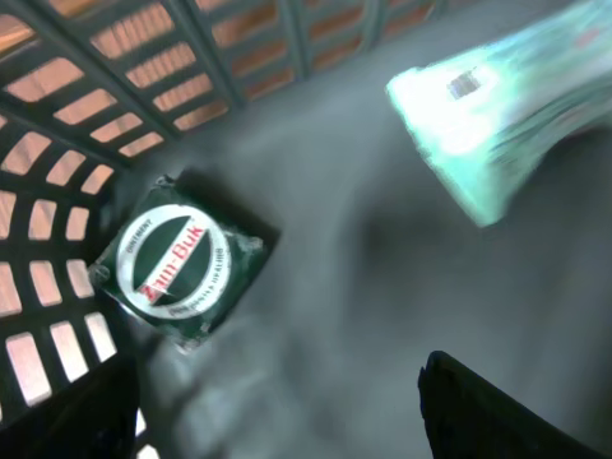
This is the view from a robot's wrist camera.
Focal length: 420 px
How much distance separates the camera from point <236, 381>?
around 0.214 m
Tell me how far it is between point <596, 190> and point <17, 137>.
around 0.255 m
Roughly how far is point <236, 381> from point <437, 408> in the actual scene?
around 0.154 m
Point <437, 408> or point <323, 60>, which one's closer?
point <437, 408>
Which is the more faraway one, point <546, 89> or point <17, 137>?
point <546, 89>
Camera-to-point <394, 27> range?
around 0.199 m
How much distance separates the camera from point <596, 190>?
around 0.208 m
How much is the distance from point <394, 27> to point <323, 60>?
around 0.037 m
